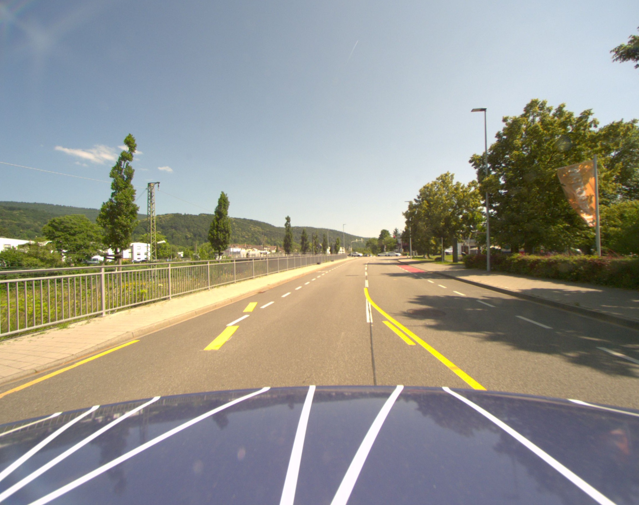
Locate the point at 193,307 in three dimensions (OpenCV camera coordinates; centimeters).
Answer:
(-401, 176, 810)

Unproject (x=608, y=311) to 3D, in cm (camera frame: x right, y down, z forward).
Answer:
(711, 145, 655)

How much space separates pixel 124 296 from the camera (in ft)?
26.8

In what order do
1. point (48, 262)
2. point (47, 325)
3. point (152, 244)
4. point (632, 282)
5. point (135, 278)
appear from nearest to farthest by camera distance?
point (47, 325) < point (135, 278) < point (632, 282) < point (152, 244) < point (48, 262)

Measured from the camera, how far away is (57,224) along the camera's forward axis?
232 feet

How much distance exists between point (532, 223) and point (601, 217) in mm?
4995

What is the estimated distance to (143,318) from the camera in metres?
6.86

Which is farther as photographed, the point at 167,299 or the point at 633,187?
the point at 633,187

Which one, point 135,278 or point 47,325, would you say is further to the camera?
point 135,278

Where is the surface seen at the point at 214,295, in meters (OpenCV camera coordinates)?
(-4.28, 1.77, 10.43)

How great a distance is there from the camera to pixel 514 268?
45.9ft

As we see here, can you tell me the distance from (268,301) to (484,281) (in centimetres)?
1047

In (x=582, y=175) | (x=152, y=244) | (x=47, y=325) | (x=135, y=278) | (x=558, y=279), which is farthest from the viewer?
(x=152, y=244)

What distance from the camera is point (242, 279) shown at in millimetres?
14630

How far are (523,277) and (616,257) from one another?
3.61 meters

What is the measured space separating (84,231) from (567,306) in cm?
10308

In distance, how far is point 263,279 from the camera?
1668cm

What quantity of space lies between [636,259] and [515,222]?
6674mm

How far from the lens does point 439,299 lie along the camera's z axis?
30.1 ft

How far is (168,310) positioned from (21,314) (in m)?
3.16

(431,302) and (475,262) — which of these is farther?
(475,262)

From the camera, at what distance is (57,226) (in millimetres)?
72557

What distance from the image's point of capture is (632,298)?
25.6 feet
